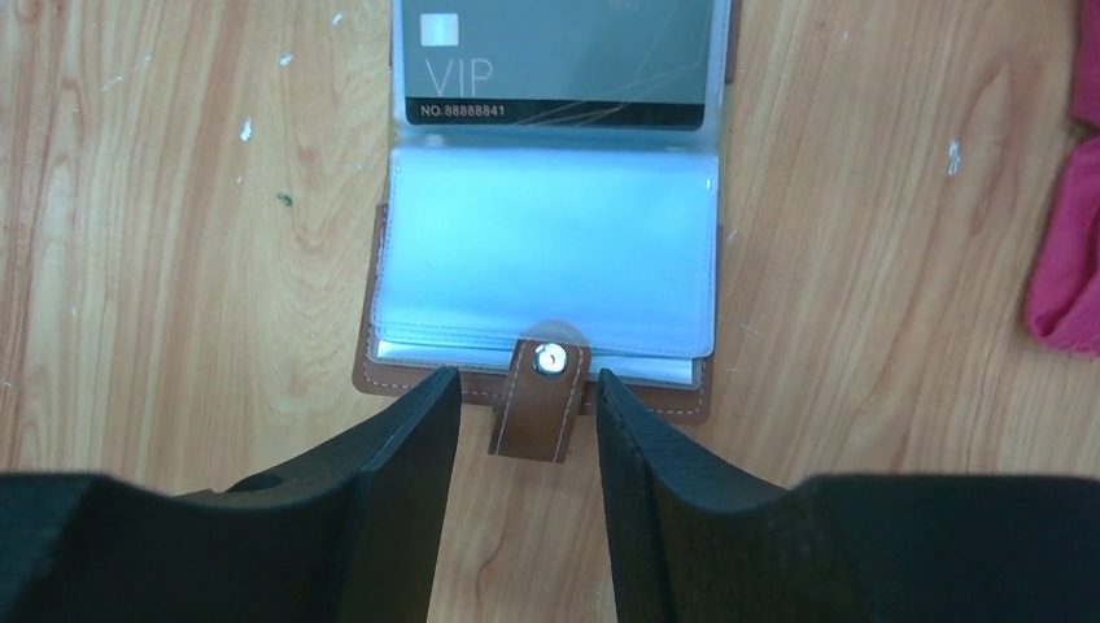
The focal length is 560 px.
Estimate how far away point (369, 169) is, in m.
0.179
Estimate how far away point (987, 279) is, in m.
0.165
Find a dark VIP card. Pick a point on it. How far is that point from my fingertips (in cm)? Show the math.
Where the fingertips would meet: pixel (522, 382), depth ≈ 14.9 cm
Dark VIP card: pixel (593, 64), depth ≈ 15.3 cm
Ahead = object depth − fingertip depth = 15.3 − 14.9 = 0.4 cm
Right of the fingertips ≈ 1.9 cm
Down from the fingertips ≈ -8.7 cm
Distance = √(ahead² + right² + down²) = √(0.4² + 1.9² + (-8.7)²) = 8.9 cm
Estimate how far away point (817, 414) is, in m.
0.175
